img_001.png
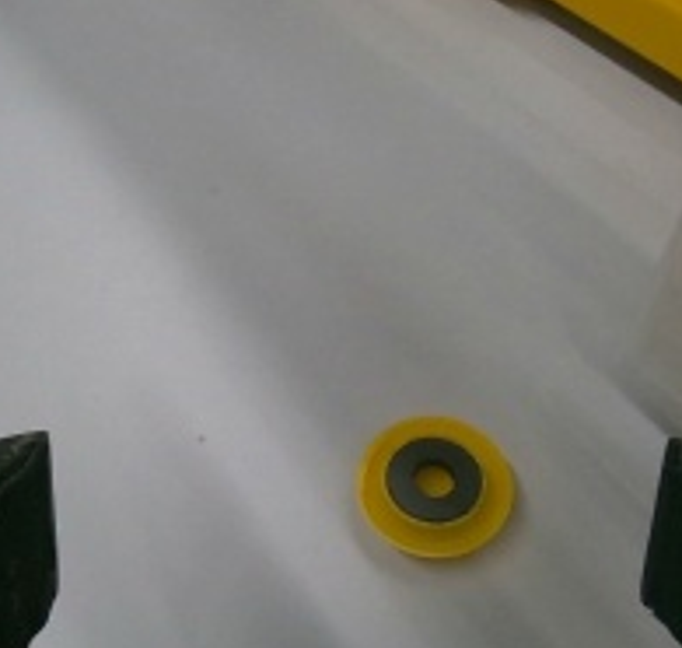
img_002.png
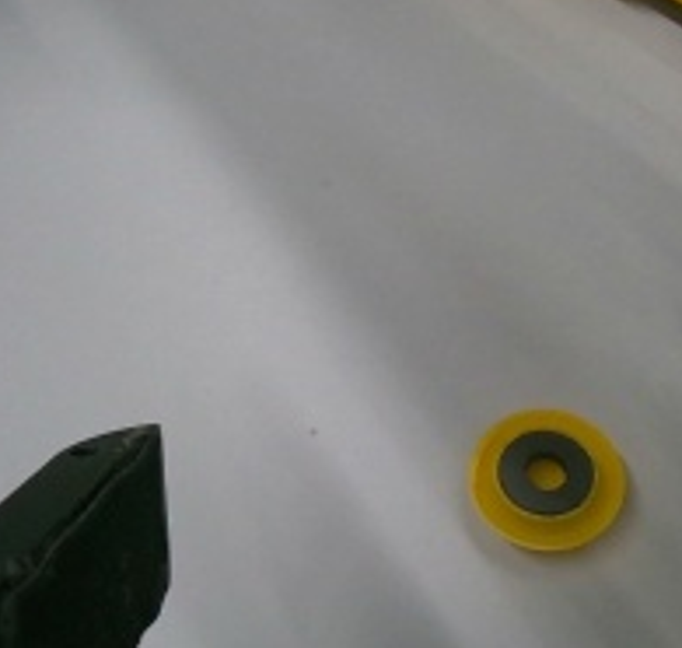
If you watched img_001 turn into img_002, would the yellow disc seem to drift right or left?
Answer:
right
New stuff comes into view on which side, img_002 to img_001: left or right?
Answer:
right
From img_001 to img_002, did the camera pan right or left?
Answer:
left
